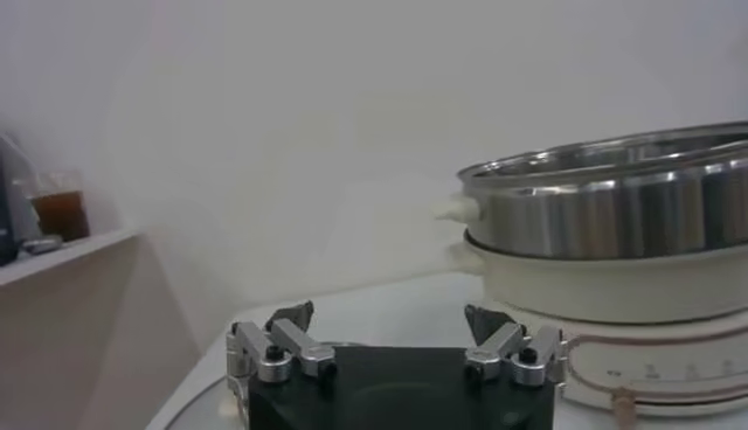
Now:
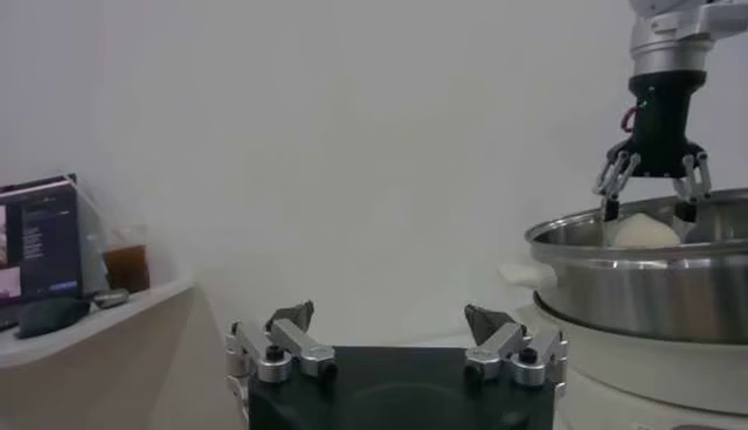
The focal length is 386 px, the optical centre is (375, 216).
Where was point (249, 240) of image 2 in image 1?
[195, 187]
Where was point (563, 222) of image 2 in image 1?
[497, 165]
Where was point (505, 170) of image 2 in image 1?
[454, 116]
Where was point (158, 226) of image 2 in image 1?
[95, 172]
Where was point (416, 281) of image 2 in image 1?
[366, 227]
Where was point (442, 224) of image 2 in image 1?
[391, 171]
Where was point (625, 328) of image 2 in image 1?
[540, 252]
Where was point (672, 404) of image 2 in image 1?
[577, 320]
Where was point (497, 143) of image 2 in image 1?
[447, 89]
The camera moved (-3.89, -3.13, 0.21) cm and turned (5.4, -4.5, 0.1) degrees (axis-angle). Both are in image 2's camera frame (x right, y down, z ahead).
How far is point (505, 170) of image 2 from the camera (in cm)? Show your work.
In image 1: (454, 116)
Lens distortion: small
With the camera's turn undone = (454, 116) rotated by (-5.4, 4.5, -0.1) degrees = (484, 152)
Shift in x = 484 - 505 = -21 px
Pixels from centre = 484 - 375 = 109 px
Depth = (focal length * move right - pixels from centre * move ahead) / shift = (386 * (-3.89) - 109 * 0.21) / (-21) = (-1501.54 - 22.89) / (-21) = -1524.43 / (-21) = 72.6 cm
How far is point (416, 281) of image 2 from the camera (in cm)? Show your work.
In image 1: (366, 227)
Lens distortion: small
With the camera's turn undone = (366, 227) rotated by (-5.4, 4.5, -0.1) degrees = (396, 264)
Shift in x = 396 - 416 = -20 px
Pixels from centre = 396 - 375 = 21 px
Depth = (focal length * move right - pixels from centre * move ahead) / shift = (386 * (-3.89) - 21 * 0.21) / (-20) = (-1501.54 - 4.41) / (-20) = -1505.95 / (-20) = 75.3 cm
